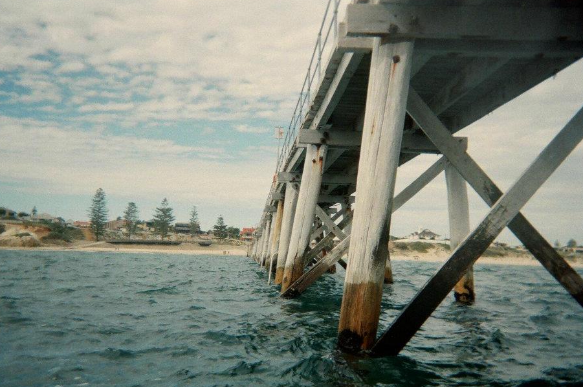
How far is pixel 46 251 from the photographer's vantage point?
1843 inches

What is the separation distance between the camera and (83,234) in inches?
2693

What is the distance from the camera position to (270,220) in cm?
2465

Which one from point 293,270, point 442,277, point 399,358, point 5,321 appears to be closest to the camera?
point 442,277

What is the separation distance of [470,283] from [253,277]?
1104cm

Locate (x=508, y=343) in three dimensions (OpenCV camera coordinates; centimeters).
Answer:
(340, 235, 553)

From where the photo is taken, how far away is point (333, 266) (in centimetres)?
2309

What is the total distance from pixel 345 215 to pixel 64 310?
9.51 metres

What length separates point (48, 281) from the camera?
1426cm

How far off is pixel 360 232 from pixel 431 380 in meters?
1.77

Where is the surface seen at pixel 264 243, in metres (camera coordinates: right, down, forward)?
(-1.95, 3.61, 25.53)

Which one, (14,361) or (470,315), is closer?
(14,361)

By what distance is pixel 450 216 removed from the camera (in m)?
8.08

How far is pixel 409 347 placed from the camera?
5.12 m

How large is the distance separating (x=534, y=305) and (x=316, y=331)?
26.4 feet

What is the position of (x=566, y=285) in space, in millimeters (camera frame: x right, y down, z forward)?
(3158, 1052, 4070)

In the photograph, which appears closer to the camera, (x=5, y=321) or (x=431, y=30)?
(x=431, y=30)

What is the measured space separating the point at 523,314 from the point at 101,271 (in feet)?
64.3

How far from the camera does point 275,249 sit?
621 inches

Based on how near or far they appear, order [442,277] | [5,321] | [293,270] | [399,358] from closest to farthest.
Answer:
[442,277] < [399,358] < [5,321] < [293,270]

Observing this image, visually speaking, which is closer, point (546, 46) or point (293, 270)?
point (546, 46)

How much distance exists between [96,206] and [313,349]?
74.8m

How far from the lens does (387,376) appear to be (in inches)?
149
